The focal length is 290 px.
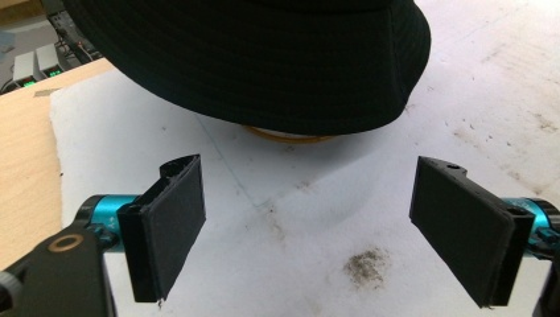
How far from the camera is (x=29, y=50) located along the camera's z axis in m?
1.645

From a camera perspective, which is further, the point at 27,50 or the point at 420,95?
the point at 27,50

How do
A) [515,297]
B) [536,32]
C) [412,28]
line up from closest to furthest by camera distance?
1. [515,297]
2. [412,28]
3. [536,32]

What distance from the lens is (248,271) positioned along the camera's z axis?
0.650ft

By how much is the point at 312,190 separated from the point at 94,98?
0.270 meters

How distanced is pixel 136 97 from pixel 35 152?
0.118 m

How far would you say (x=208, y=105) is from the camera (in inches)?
6.57

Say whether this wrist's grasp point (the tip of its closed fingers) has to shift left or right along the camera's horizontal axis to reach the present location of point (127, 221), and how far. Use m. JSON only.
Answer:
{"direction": "left", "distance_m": 0.045}

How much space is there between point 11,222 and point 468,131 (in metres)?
0.411

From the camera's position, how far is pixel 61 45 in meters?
1.374

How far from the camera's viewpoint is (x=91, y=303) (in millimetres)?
46

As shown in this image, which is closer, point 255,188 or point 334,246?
point 334,246

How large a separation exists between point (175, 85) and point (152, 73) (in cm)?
1.4

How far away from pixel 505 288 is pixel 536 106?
0.908 ft

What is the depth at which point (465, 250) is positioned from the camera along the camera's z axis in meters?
0.078

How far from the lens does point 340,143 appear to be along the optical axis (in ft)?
0.839

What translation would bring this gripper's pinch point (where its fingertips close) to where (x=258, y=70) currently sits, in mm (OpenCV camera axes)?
(-22, -57, 47)

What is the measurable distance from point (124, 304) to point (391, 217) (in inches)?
7.73

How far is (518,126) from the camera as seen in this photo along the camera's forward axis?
0.251 m

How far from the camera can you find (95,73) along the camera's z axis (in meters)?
0.364

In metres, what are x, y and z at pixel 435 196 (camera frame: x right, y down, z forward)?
(0.050, 0.012, 0.092)

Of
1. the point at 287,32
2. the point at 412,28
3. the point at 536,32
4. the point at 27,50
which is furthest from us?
the point at 27,50

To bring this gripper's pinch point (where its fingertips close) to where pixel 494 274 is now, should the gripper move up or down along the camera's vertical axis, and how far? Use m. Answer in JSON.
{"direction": "down", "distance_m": 0.021}

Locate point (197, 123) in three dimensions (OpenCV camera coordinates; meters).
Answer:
(-0.082, -0.035, 0.285)

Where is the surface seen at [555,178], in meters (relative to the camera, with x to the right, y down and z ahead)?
(0.212, 0.016, 0.219)

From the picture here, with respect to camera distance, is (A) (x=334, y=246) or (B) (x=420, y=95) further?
(B) (x=420, y=95)

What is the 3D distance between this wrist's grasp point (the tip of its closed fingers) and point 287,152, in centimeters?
14.2
